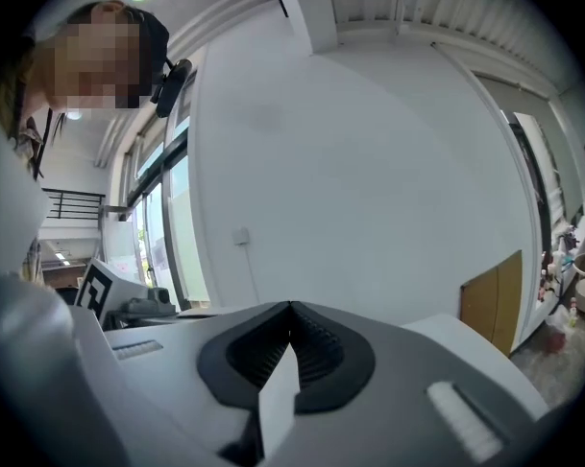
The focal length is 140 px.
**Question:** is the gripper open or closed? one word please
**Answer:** closed

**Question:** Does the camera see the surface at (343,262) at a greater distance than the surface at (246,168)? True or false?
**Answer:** false

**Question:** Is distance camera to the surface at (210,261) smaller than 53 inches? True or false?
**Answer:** true

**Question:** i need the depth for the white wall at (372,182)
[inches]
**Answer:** 23 inches

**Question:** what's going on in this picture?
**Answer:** a fisheye view from a gripper with black fingertips shows a tall white room with big windows on the left, a person leaning in at the upper left and a brown panel by the wall on the right.

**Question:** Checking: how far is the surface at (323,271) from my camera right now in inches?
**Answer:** 26 inches

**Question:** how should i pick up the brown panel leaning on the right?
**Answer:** grip it by a thin edge

